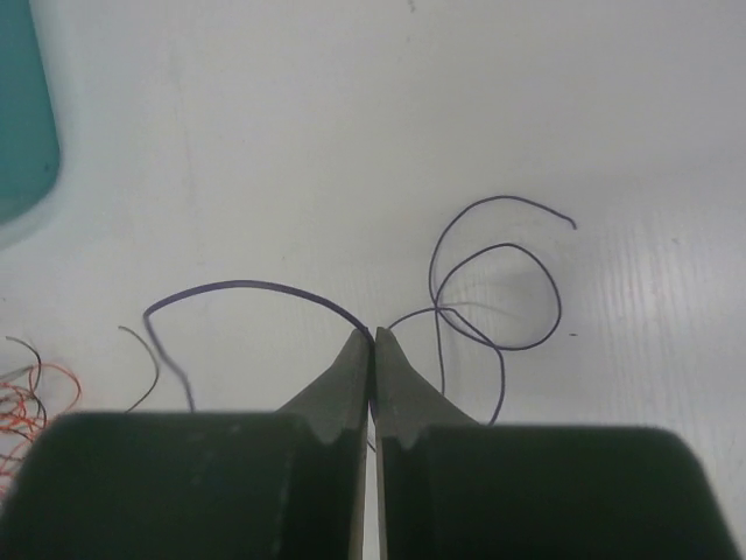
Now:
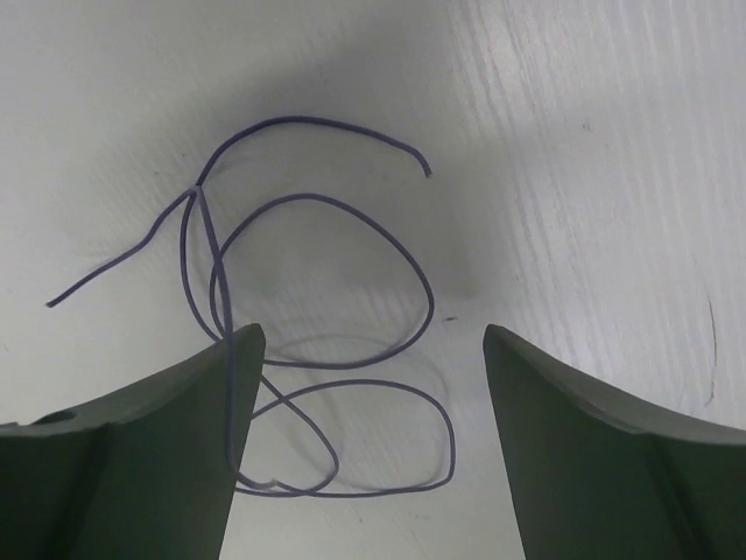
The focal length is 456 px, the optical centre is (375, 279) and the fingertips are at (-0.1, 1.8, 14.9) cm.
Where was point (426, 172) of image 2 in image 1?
[573, 227]
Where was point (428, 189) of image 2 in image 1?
[573, 241]
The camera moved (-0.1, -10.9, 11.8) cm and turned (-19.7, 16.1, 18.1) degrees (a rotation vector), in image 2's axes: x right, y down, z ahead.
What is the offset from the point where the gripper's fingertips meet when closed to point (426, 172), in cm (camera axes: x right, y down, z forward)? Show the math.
In image 1: (573, 227)
Lens distortion: small
With the camera's turn undone = (573, 227) rotated by (19.7, -16.1, -18.1) degrees = (398, 23)
Shift in y = 23 − 172 = -149 px
Pixels from centre = 23 − 279 = -256 px
Depth = (focal length × move down − pixels from centre × move ahead) / shift = (456 × (-10.9) − (-256) × 11.8) / (-149) = (-4970.4 − (-3020.8)) / (-149) = -1949.6 / (-149) = 13.1 cm
Right of the camera = (x − centre x) × depth / focal length = (426 − 375) × 13.1 / 456 = 1.5 cm
Down from the camera = (y − centre y) × depth / focal length = (172 − 279) × 13.1 / 456 = -3.1 cm
Offset = (right, down, depth) − fingertips = (1.5, -3.1, 13.1) − (-0.1, 1.8, 14.9) = (1.6, -4.9, -1.8) cm
Would the fingertips close on that exact spot? no
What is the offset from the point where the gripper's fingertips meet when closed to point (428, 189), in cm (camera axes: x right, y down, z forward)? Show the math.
In image 1: (573, 241)
Lens distortion: small
With the camera's turn undone = (573, 241) rotated by (19.7, -16.1, -18.1) degrees = (401, 39)
Shift in y = 39 − 189 = -150 px
Pixels from centre = 39 − 279 = -240 px
Depth = (focal length × move down − pixels from centre × move ahead) / shift = (456 × (-10.9) − (-240) × 11.8) / (-150) = (-4970.4 − (-2832)) / (-150) = -2138.4 / (-150) = 14.3 cm
Right of the camera = (x − centre x) × depth / focal length = (428 − 375) × 14.3 / 456 = 1.7 cm
Down from the camera = (y − centre y) × depth / focal length = (189 − 279) × 14.3 / 456 = -2.8 cm
Offset = (right, down, depth) − fingertips = (1.7, -2.8, 14.3) − (-0.1, 1.8, 14.9) = (1.8, -4.6, -0.6) cm
Would the fingertips close on that exact spot? no
